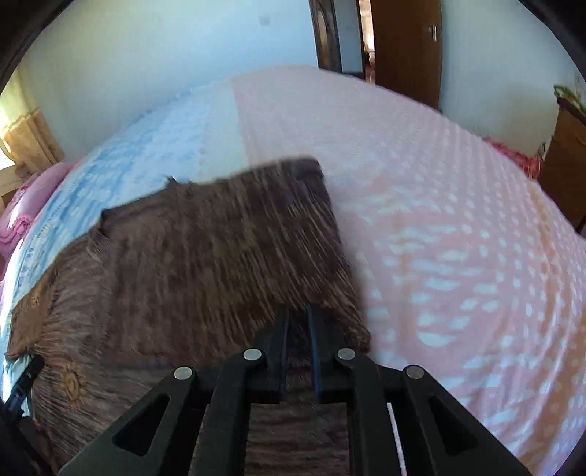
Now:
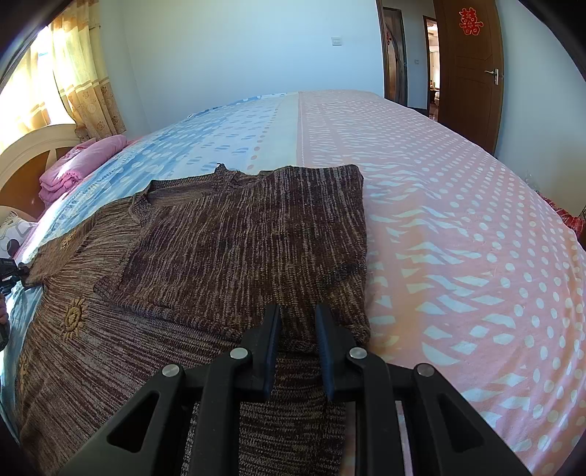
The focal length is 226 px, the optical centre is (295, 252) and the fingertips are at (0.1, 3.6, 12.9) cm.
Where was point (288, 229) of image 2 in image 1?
[256, 239]
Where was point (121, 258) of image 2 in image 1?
[96, 309]
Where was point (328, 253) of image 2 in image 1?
[305, 256]
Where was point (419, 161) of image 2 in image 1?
[374, 137]
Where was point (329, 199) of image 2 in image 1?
[291, 196]
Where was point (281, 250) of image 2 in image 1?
[256, 265]
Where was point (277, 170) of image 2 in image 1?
[230, 174]
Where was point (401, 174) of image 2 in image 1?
[360, 154]
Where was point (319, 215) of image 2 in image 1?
[285, 216]
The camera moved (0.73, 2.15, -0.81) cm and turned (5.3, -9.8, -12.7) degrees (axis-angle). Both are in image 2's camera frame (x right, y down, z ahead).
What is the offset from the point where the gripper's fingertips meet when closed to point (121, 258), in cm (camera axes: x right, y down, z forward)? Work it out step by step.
Match in image 1: (96, 309)
Lens distortion: large, but it mostly cancels out here
With the camera's turn undone = (96, 309) rotated by (-5.3, 9.8, 12.7) degrees = (145, 286)
Parallax in y = 286 − 258 = 28 px
Pixels from centre = 286 − 252 = 34 px
Depth = (focal length × move down − pixels from centre × move ahead) ÷ parallax = (226 × 2.15 − 34 × (-0.81)) ÷ 28 = (485.9 − (-27.54)) ÷ 28 = 513.44 ÷ 28 = 18.3 cm
Right of the camera ≈ -18.1 cm
Down from the camera ≈ 0.7 cm
Offset = (right, down, depth) − fingertips = (-18.1, 0.7, 18.3) − (0.1, 3.6, 12.9) = (-18.2, -2.9, 5.4) cm
Between the fingers? no
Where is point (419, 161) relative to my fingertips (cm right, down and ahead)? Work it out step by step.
Match in image 1: (374, 137)
Lens distortion: too large to triangulate
Estimated depth ≈ 24.6 cm
Right of the camera ≈ 16.2 cm
Down from the camera ≈ -11.8 cm
Offset = (right, down, depth) − fingertips = (16.2, -11.8, 24.6) − (0.1, 3.6, 12.9) = (16.1, -15.4, 11.7) cm
Between the fingers? no
